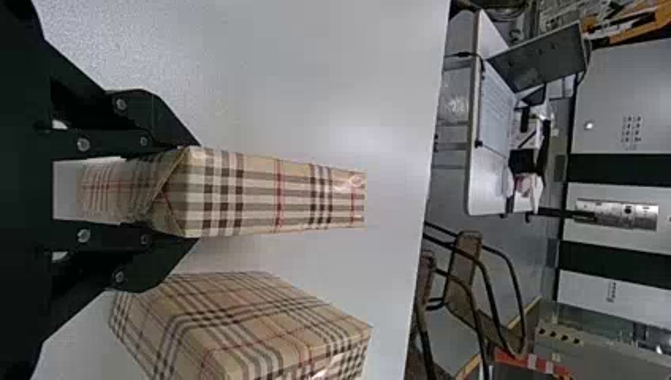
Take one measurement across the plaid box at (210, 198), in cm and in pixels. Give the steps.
Actual size ≈ 3.0 cm
Opposite edges: (210, 149), (210, 236)
Apparent size = 236 - 149 = 87 px
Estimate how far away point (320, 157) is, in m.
0.318
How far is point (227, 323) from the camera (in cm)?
15.9
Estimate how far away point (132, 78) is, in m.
0.190
